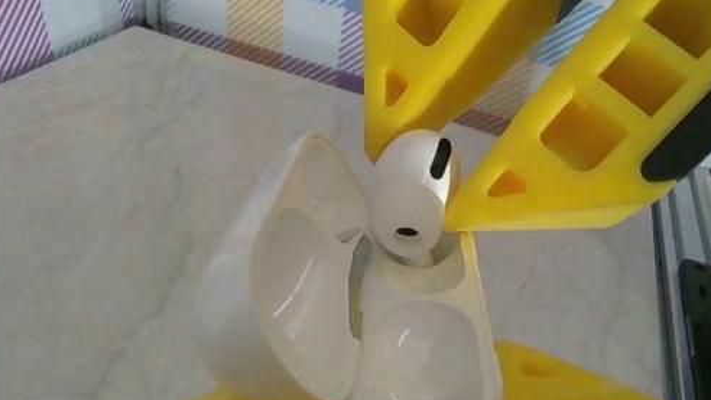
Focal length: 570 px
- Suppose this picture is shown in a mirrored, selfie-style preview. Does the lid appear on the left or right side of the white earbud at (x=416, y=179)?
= right
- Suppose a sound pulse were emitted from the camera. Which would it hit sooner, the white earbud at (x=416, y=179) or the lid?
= the lid
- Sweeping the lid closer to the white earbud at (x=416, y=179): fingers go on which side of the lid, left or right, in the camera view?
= left
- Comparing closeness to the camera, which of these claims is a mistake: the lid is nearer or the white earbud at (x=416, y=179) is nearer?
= the white earbud is nearer
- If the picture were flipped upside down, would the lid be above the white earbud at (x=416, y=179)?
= yes
